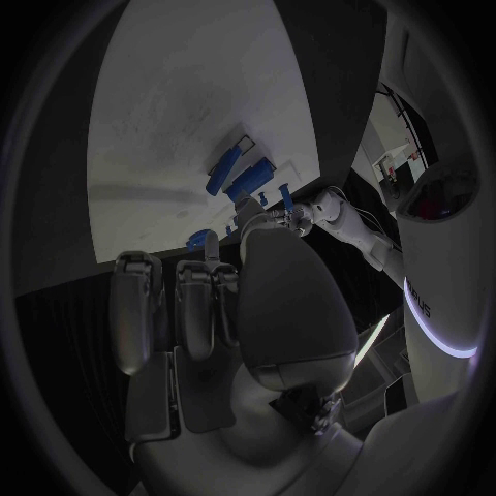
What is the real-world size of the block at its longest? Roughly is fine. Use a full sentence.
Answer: From one end to the other, the block is roughly 6 centimetres.
